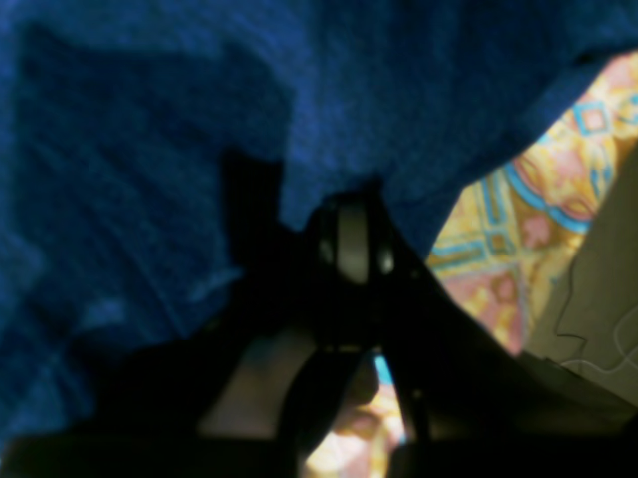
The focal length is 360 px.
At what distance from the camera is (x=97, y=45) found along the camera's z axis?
0.094 meters

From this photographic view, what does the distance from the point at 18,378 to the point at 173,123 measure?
0.073 metres

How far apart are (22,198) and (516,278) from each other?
0.463 ft

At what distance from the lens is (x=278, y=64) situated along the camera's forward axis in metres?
0.098

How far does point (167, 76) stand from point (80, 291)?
0.192 ft

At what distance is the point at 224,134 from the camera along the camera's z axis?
9.9 centimetres

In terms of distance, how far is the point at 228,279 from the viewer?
0.321 feet

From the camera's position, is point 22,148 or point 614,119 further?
point 614,119

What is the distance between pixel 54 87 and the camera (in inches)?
3.67

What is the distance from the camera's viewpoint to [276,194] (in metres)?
0.100

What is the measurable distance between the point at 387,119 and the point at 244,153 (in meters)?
0.040

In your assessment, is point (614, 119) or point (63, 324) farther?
point (614, 119)

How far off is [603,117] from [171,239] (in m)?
0.143

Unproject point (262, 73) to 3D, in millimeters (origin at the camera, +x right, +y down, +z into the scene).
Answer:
(-15, -44, 98)

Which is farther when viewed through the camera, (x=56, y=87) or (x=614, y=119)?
(x=614, y=119)

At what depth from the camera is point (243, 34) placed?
0.096m

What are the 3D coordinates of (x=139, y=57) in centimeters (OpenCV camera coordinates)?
(-4.5, -4.6, 9.5)

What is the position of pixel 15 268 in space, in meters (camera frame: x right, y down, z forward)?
(-0.073, 0.007, 0.094)

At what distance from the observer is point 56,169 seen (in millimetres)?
94

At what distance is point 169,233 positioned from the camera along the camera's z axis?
0.096 meters

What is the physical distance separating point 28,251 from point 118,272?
2.1 cm
